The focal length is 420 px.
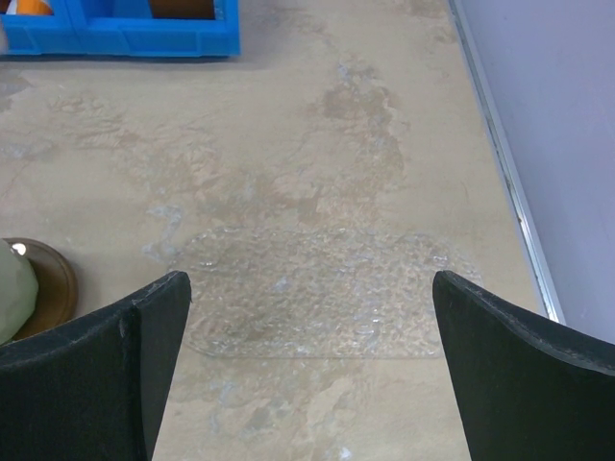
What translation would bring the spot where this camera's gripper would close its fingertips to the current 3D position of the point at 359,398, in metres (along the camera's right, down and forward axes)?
(0.043, 0.125, 0.202)

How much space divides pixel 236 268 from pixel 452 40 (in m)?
0.386

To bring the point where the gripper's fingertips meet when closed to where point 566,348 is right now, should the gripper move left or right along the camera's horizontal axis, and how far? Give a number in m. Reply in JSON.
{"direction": "right", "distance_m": 0.048}

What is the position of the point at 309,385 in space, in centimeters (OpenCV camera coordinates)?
(0.2, 13.1, 35.0)

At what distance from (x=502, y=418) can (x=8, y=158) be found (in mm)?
456

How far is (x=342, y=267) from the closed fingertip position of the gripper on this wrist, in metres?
0.244

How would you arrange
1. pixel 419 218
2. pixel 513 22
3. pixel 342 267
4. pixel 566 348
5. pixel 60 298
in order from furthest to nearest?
pixel 513 22 > pixel 419 218 > pixel 342 267 > pixel 60 298 > pixel 566 348

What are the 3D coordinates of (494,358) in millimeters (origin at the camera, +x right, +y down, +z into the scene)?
(45, 31, 98)

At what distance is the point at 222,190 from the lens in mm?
407

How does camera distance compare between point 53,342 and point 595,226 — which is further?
point 595,226

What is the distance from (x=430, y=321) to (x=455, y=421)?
8.7cm

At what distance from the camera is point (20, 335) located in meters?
0.315

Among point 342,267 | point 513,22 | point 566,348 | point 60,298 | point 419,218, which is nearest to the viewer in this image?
point 566,348

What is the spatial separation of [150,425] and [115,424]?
0.022m

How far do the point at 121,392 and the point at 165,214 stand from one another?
31.2cm

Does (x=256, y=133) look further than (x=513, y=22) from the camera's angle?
No

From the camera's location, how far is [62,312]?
1.070 ft

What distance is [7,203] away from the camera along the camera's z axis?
0.379 metres

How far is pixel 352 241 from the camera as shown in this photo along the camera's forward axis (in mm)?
402

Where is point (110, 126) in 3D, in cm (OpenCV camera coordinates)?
(-19.5, -10.4, 41.8)

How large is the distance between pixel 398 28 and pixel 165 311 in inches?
19.53

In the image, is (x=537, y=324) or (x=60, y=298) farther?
(x=60, y=298)

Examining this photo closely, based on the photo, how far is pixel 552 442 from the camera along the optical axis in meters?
0.075

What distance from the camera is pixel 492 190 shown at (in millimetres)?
440

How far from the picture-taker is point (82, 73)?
43.6cm

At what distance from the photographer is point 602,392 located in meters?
0.061

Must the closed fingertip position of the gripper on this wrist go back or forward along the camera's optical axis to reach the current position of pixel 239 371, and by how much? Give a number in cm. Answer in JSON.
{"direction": "forward", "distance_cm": 19.9}
